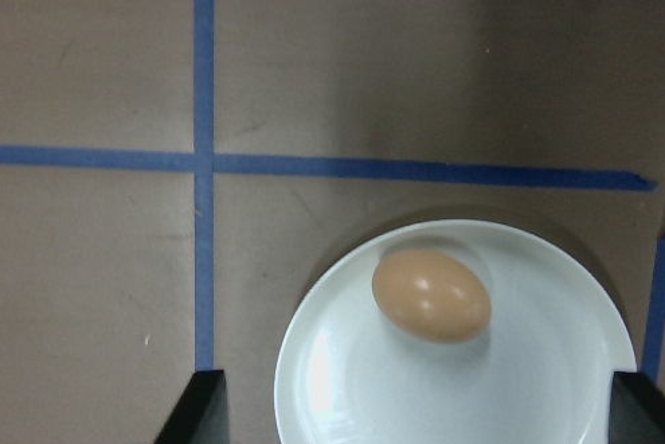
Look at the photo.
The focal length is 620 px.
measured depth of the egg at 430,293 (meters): 0.288
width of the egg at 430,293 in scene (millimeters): 62
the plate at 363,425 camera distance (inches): 13.1
